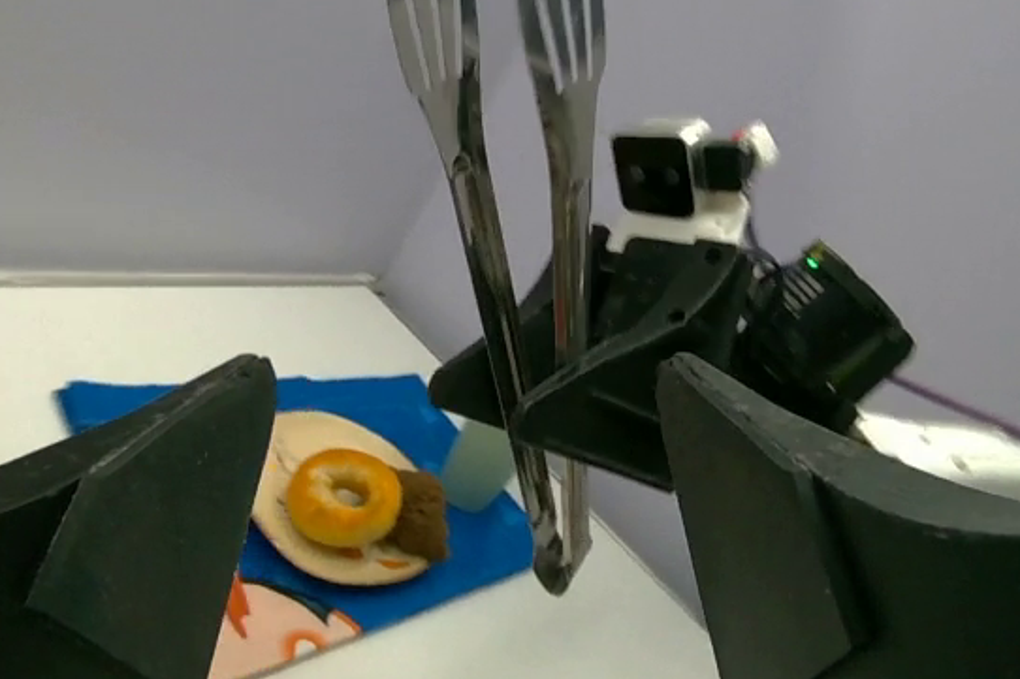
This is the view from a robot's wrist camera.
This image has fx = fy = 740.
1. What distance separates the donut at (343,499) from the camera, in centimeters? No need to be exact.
61 cm
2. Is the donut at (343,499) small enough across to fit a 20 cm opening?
yes
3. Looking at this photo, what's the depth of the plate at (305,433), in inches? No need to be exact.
27 in
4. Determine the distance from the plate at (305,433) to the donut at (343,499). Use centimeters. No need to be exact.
10 cm
